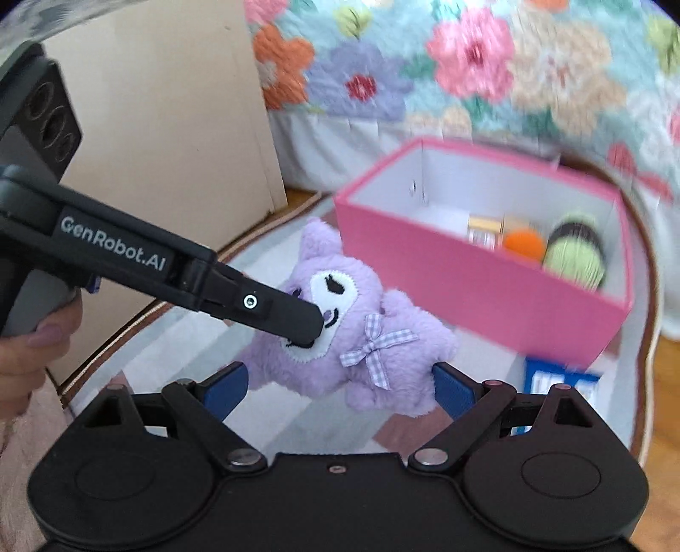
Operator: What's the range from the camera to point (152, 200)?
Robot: Estimated at 339 mm.
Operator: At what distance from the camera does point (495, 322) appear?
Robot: Around 267 mm.
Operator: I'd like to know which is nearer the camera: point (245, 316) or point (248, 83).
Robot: Point (245, 316), it seems.
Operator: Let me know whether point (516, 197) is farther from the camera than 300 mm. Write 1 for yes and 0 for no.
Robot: 1
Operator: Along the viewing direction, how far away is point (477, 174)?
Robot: It's 379 mm away.
